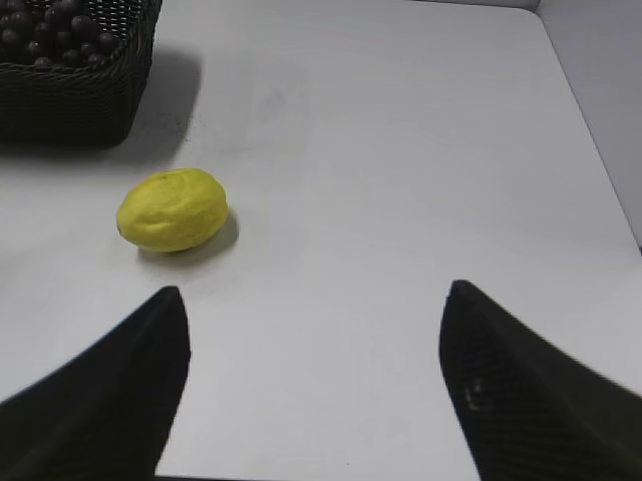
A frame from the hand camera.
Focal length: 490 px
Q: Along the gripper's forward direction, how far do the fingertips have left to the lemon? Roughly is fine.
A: around 23 cm
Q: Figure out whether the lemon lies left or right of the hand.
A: left
